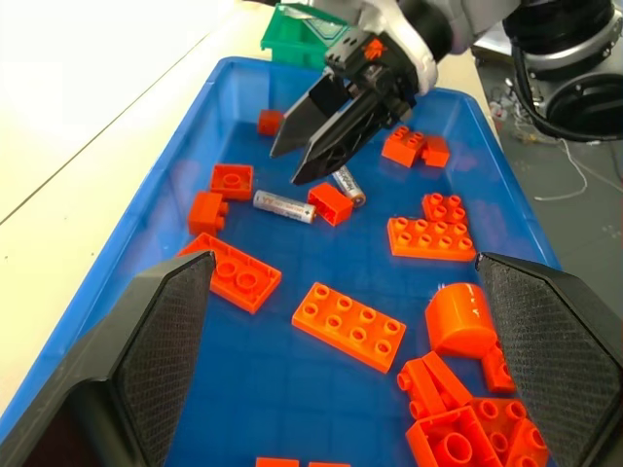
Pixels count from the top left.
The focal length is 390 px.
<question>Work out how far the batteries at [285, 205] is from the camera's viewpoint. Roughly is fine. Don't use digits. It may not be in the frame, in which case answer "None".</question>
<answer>Eleven inches</answer>
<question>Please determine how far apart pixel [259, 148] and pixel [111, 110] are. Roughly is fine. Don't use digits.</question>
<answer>Six inches</answer>
